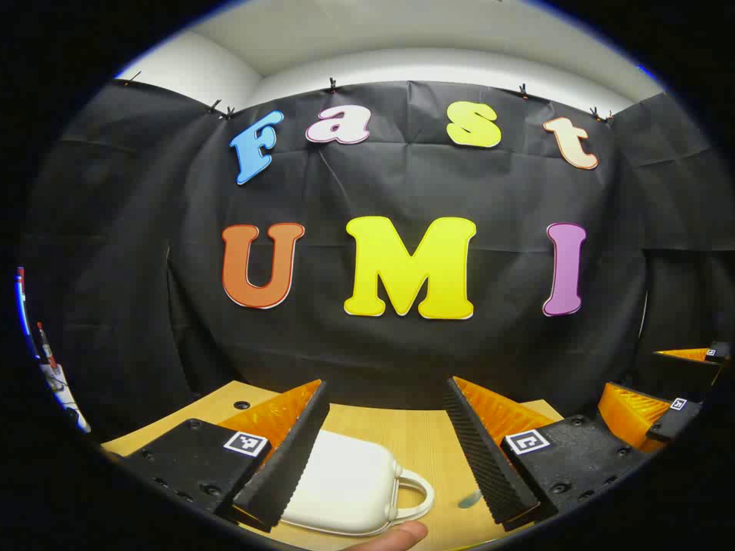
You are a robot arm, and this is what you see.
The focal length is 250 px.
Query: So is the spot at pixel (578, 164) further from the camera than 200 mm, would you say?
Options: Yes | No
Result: Yes
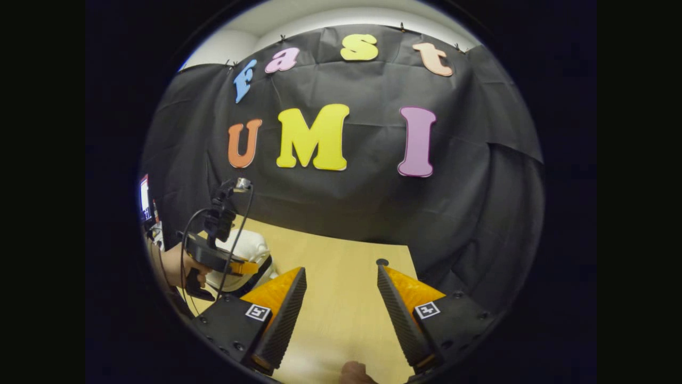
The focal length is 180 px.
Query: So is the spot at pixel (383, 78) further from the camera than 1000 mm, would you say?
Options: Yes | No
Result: No
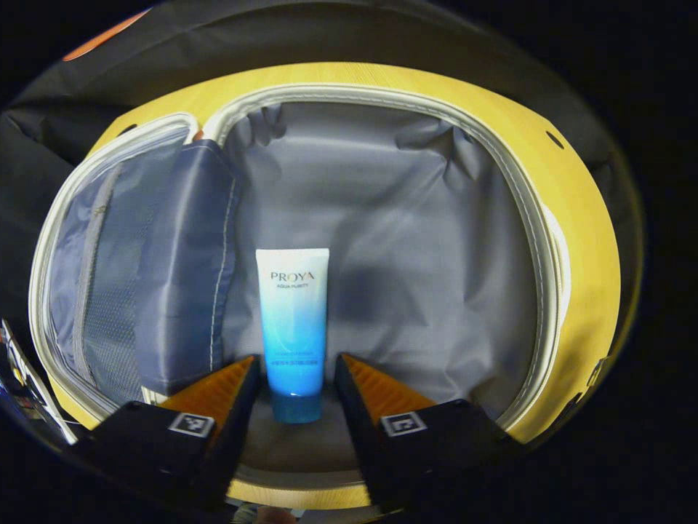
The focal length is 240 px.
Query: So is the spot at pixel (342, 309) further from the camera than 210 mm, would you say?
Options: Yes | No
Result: No
